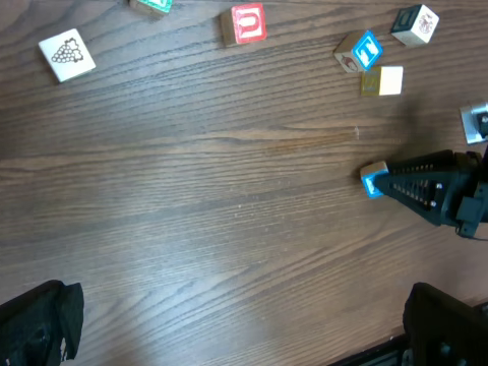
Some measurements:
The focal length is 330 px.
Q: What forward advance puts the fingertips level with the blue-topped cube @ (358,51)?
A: 29.2 cm.
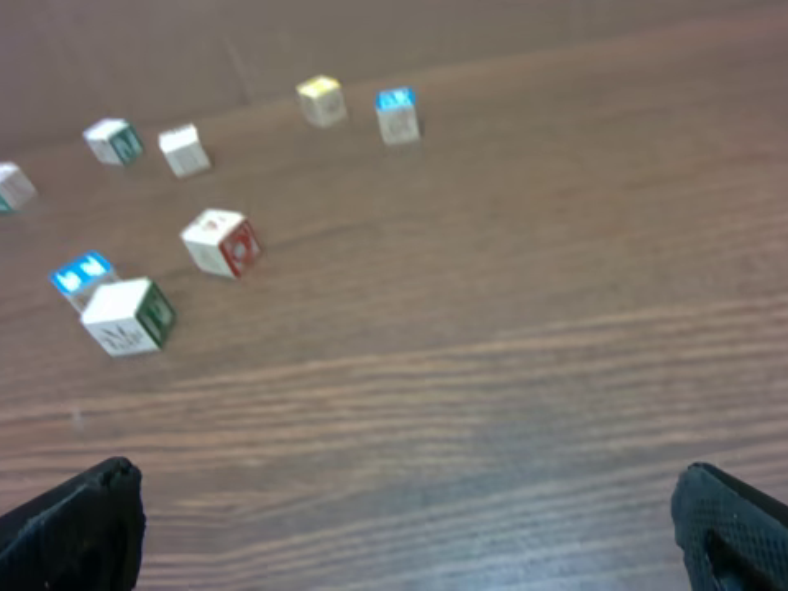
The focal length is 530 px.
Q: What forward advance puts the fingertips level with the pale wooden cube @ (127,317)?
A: 17.9 cm.
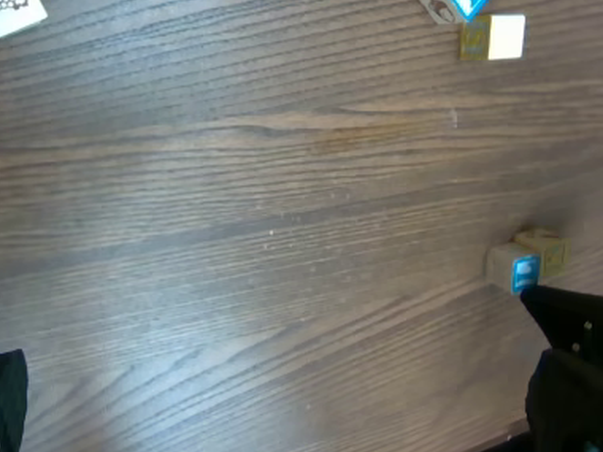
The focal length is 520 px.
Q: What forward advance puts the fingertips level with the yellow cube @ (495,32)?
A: 30.1 cm.
